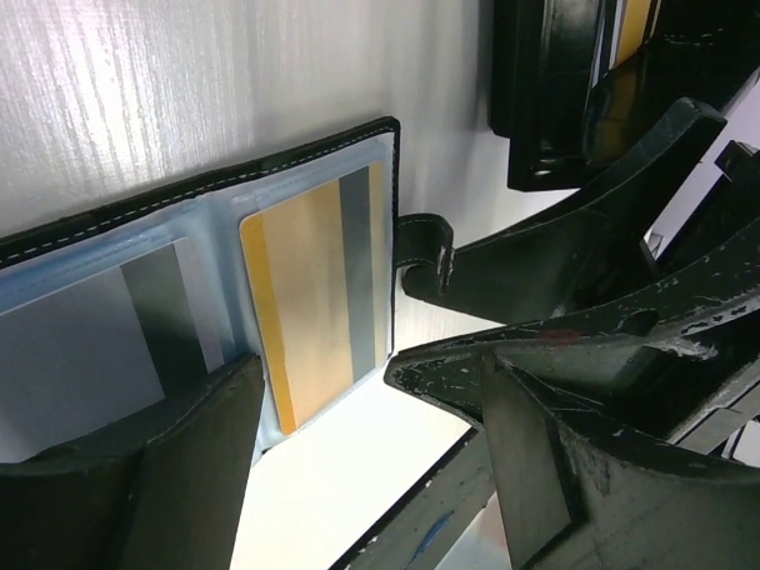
Tell me where the gold credit card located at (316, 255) is, measured from the fingertips: x, y, z in inches, camera axes x right, y down, z forward.
Answer:
[-0.6, -1.3, -0.1]
